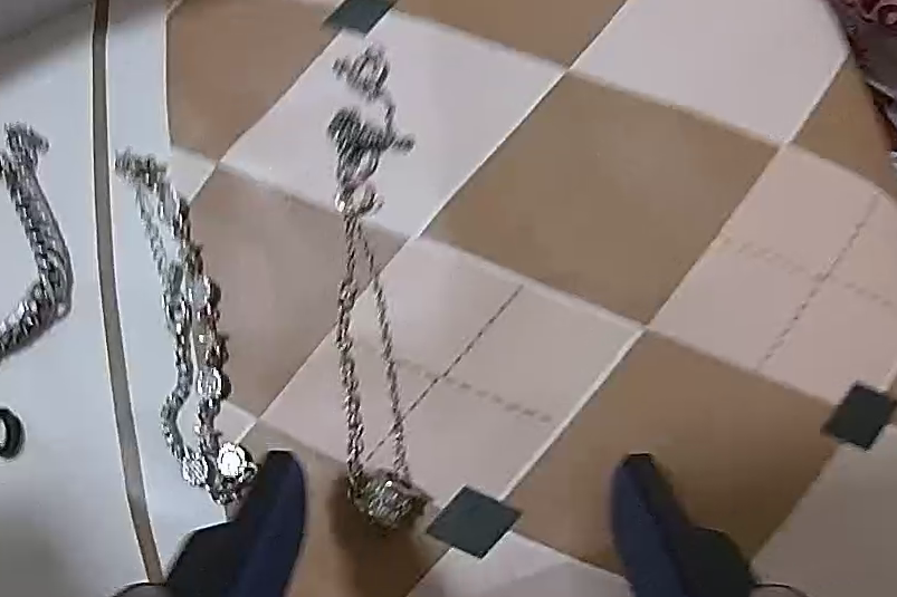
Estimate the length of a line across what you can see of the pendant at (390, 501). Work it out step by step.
True span ≈ 1.5 cm
Edges: (354, 476), (413, 518)
Span in the image = √((413 - 354)² + (518 - 476)²) = 72 px
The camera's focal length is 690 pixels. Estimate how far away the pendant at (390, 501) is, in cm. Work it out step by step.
Depth = focal length · true span / span in the image = 690 · 1.5 / 72 = 14.4 cm
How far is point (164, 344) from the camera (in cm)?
14.9
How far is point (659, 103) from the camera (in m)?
0.144
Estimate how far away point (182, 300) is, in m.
0.150
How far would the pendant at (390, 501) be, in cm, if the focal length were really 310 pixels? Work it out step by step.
Depth = focal length · true span / span in the image = 310 · 1.5 / 72 = 6.5 cm
